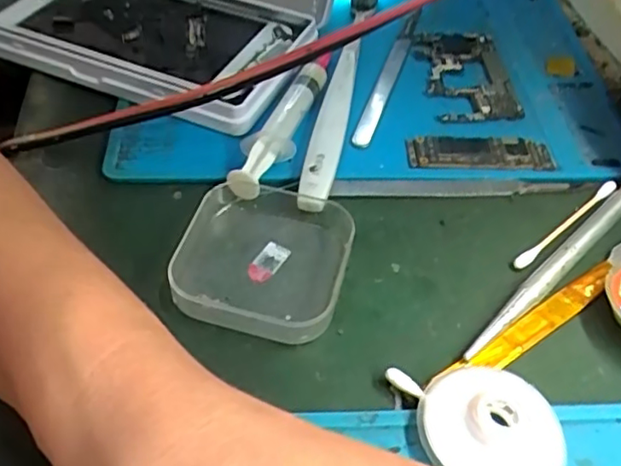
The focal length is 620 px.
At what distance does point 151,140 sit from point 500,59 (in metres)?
0.186

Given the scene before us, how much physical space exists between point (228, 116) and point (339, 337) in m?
0.122

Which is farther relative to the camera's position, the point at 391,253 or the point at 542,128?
the point at 542,128

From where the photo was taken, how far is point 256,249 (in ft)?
0.810

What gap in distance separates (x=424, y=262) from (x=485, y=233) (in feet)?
0.103

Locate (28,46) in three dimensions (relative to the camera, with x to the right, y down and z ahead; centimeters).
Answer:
(-14.1, -9.3, 30.2)

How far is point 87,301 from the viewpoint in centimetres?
15.4

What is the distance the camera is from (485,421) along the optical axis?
0.194m

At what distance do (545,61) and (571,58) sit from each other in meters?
0.017

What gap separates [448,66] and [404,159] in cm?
7.4

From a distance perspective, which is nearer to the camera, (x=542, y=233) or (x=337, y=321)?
(x=337, y=321)

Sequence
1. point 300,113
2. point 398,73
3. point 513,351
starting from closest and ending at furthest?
point 513,351 < point 300,113 < point 398,73

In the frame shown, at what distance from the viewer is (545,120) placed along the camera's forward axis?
304 millimetres

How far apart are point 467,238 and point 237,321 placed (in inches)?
4.05

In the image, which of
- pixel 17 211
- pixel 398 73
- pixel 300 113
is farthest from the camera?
pixel 398 73

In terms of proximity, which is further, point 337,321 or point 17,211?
point 337,321

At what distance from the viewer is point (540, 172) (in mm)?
279

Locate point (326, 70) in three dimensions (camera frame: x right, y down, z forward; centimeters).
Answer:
(0.8, -8.0, 30.6)

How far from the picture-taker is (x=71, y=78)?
31.7cm

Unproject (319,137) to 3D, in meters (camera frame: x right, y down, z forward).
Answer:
(0.004, -0.043, 0.283)

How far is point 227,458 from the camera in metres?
0.118

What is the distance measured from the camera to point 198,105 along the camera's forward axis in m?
0.268

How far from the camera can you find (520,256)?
0.821 feet
